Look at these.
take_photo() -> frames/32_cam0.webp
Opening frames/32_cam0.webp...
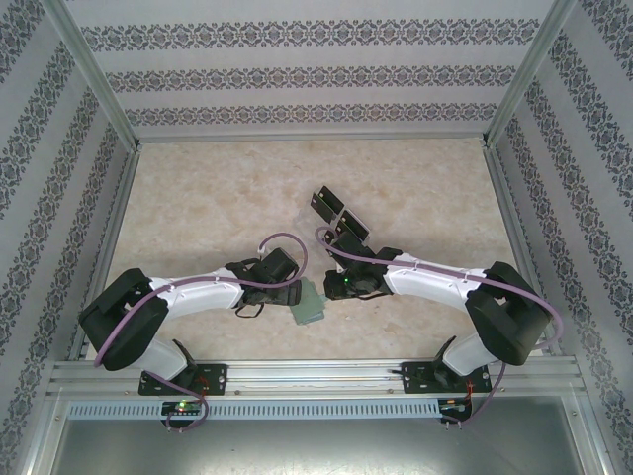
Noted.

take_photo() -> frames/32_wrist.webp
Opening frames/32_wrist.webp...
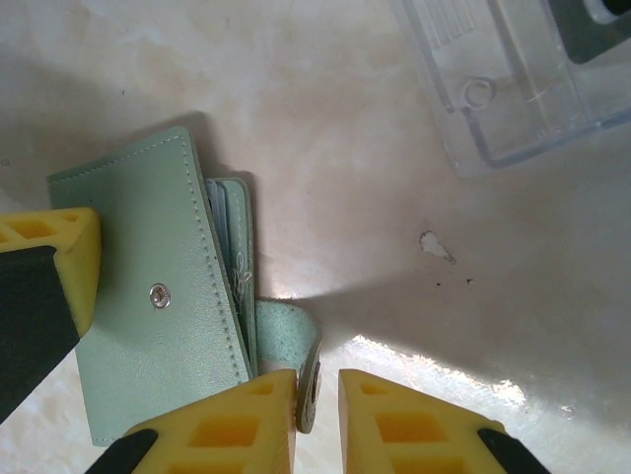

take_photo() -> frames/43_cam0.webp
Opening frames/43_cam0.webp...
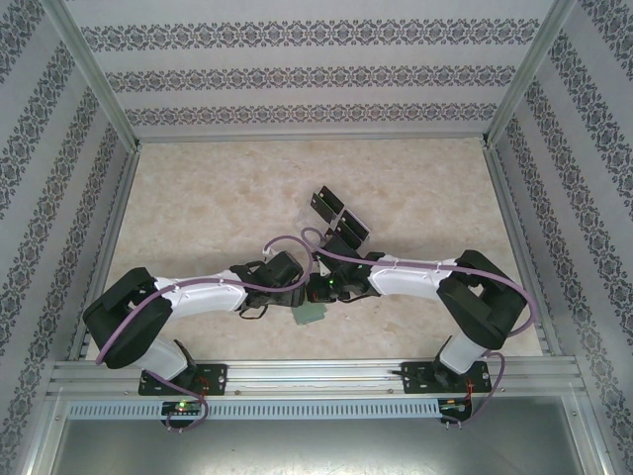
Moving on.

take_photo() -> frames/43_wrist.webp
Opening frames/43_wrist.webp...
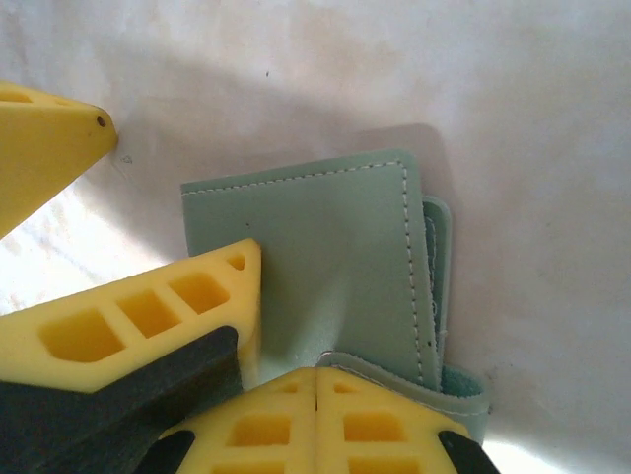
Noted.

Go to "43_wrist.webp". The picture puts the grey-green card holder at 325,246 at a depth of 9.4 cm.
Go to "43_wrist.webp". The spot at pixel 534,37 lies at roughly 7.4 cm from the camera.
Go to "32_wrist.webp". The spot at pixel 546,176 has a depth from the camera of 9.9 cm.
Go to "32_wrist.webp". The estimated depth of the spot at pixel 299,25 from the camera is 11.4 cm.
